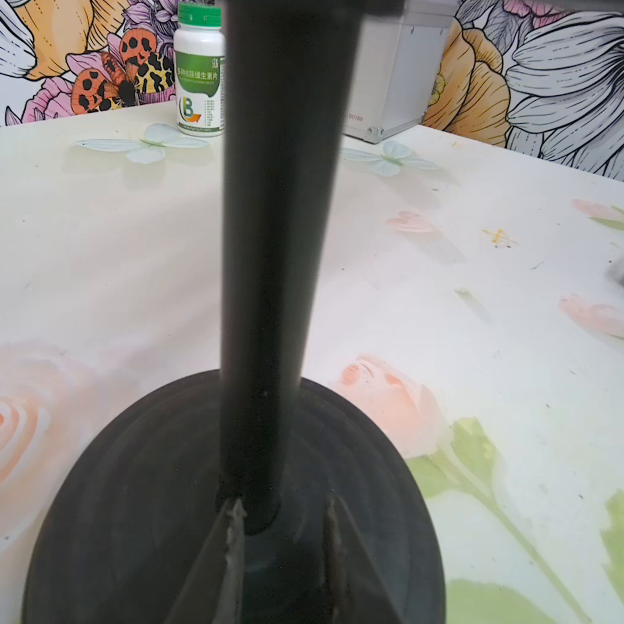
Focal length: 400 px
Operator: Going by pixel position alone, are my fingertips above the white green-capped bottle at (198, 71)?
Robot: No.
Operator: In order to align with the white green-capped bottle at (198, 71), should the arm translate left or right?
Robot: Left.
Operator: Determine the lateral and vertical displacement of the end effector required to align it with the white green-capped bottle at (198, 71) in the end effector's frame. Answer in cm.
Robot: Left: 8.6 centimeters and up: 9.2 centimeters.
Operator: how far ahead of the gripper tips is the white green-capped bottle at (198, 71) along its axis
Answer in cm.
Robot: 37.7 centimeters.
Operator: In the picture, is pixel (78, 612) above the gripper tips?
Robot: No.
